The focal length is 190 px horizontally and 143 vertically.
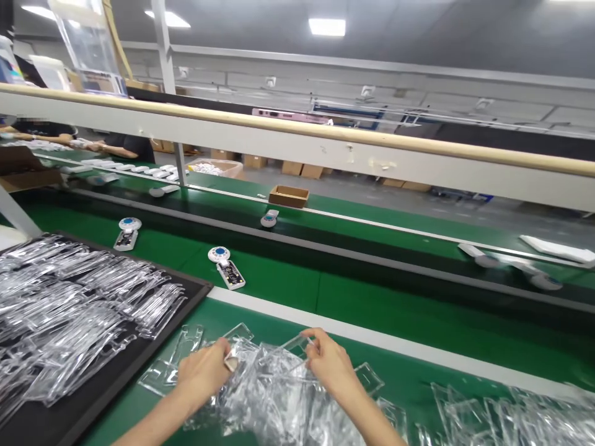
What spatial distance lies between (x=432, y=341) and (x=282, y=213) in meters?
0.76

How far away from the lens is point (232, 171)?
1.58m

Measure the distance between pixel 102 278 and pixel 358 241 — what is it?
0.96 m

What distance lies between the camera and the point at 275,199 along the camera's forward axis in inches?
40.81

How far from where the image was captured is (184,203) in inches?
42.87

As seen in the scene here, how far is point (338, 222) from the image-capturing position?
1.01 meters

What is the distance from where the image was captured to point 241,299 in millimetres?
486

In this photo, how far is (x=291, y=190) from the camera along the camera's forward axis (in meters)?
1.19

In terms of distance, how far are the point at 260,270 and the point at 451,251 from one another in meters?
0.93

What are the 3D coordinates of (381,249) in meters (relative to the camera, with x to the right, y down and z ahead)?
(0.384, 0.163, 0.974)

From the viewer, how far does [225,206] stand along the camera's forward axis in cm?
103.5

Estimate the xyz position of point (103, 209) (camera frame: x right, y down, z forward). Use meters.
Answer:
(-0.933, -0.089, 0.804)

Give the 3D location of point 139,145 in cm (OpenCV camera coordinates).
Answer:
(-121.2, -79.3, 131.1)

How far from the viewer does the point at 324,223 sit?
3.272 ft

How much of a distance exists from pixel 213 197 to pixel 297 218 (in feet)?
1.81

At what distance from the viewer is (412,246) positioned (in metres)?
1.01
